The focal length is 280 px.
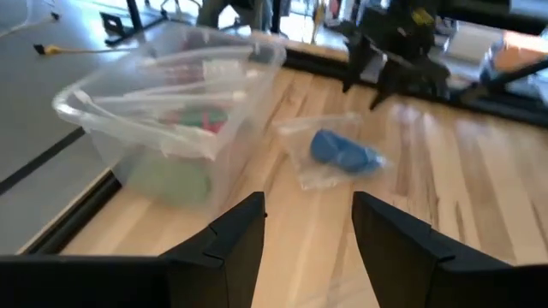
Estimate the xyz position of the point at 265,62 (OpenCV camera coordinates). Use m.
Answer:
(-0.017, -0.136, 0.399)

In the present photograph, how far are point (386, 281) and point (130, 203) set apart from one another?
387 mm

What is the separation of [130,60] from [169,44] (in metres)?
0.071

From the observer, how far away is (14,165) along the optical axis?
1.440m

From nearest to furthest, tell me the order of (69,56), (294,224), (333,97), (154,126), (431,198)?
(154,126) → (294,224) → (431,198) → (333,97) → (69,56)

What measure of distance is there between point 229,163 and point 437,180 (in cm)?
34.8

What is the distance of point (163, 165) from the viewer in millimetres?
320

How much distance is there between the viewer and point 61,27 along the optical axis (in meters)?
2.694

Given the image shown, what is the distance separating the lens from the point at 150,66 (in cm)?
35.3

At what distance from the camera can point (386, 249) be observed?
0.076 m

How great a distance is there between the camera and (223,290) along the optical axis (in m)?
0.058

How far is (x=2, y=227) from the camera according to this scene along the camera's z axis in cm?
118.8

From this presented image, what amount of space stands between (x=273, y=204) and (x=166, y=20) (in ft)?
10.660

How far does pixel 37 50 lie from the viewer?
2347 mm

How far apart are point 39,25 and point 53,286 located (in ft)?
12.350

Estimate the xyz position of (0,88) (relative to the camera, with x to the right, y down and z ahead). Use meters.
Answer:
(-1.921, -0.478, 1.912)

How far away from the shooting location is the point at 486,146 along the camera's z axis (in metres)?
0.532

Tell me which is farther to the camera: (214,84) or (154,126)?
(214,84)

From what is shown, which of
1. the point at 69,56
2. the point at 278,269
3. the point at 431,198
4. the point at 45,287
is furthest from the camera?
the point at 69,56

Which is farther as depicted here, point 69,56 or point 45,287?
point 69,56

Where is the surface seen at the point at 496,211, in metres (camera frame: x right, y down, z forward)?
(0.338, 0.084, 0.422)

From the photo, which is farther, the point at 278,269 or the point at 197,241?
the point at 278,269

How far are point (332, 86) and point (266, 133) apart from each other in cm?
23.4
